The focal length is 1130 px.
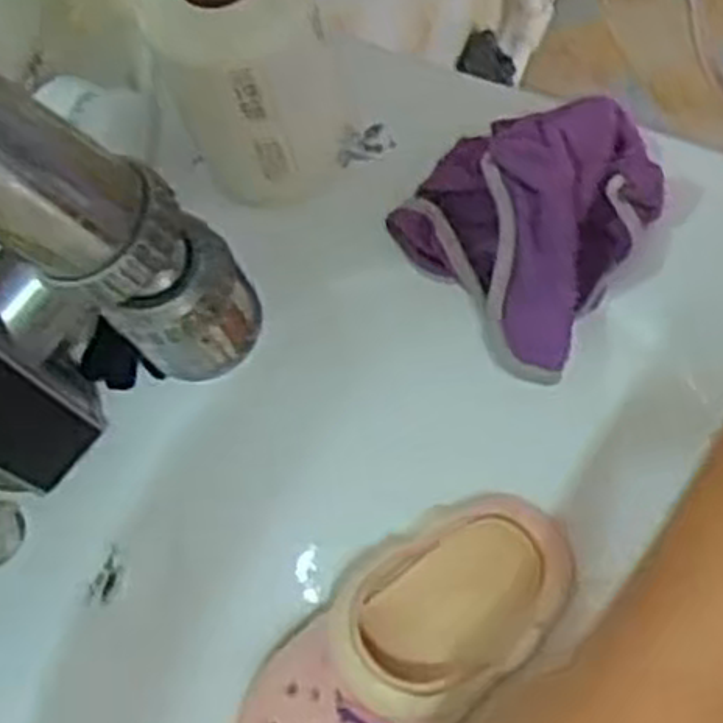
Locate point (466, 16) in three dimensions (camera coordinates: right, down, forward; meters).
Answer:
(0.112, -0.368, 1.175)

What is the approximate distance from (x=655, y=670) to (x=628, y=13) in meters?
1.243

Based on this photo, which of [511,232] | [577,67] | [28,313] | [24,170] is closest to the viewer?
[24,170]

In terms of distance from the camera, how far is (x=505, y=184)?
0.531 m

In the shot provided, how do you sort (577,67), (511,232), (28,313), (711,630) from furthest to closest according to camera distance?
(577,67)
(511,232)
(28,313)
(711,630)

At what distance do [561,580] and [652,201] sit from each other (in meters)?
0.194

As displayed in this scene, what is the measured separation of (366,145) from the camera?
58.4 cm

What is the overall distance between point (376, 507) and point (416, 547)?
3.2 cm

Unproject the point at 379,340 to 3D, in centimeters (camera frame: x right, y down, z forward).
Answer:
(1.0, -1.1, 57.7)

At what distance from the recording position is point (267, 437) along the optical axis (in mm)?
571

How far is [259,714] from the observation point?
58.1cm

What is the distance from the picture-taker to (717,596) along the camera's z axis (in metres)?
0.347

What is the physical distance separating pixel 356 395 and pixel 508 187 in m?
0.134

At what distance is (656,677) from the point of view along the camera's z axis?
359 mm

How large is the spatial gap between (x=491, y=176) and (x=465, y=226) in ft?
0.093

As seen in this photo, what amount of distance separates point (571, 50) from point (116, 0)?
0.985 metres

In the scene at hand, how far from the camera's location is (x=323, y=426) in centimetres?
58.4

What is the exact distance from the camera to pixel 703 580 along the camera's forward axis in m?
0.348

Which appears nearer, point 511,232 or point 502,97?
point 511,232

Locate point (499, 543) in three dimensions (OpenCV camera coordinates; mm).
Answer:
(71, 92, 584)

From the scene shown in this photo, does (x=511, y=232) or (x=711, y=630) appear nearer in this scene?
(x=711, y=630)

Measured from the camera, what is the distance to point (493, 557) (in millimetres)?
584

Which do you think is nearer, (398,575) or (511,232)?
(511,232)
